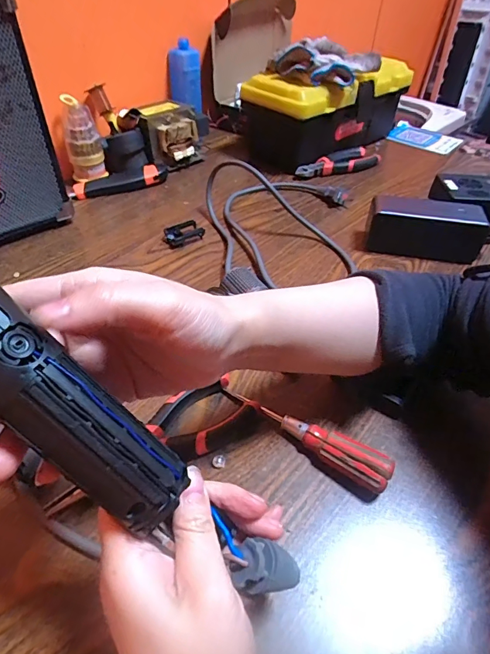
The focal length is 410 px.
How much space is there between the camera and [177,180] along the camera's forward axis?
0.646m

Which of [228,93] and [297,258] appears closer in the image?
[297,258]

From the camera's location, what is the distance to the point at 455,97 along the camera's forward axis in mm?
1303

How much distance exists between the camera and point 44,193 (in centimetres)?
49.2

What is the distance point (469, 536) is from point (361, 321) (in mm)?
159

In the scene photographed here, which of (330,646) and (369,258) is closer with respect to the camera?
(330,646)

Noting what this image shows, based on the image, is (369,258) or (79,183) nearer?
(369,258)

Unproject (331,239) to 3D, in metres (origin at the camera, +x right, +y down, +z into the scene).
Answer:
(0.110, -0.112, 0.520)

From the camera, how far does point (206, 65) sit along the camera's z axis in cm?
74.3

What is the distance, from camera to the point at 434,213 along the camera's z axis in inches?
18.45

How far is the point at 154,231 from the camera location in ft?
1.730

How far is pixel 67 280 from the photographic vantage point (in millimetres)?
181

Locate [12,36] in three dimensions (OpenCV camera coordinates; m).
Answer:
(-0.222, -0.278, 0.385)

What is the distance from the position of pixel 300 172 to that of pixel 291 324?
0.469 metres

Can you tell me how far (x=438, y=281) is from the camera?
0.310 metres

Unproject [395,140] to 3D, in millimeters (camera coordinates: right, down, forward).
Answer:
(278, -344, 755)

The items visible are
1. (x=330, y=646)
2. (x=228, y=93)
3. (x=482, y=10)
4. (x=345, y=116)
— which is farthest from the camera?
(x=482, y=10)

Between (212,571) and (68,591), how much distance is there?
12.9cm

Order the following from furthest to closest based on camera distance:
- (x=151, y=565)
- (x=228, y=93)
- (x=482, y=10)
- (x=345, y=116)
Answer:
(x=482, y=10)
(x=228, y=93)
(x=345, y=116)
(x=151, y=565)

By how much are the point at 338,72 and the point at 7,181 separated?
464mm

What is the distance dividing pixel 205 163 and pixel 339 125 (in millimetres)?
226

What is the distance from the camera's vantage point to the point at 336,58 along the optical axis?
58.0 centimetres

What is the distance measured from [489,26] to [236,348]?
1351mm
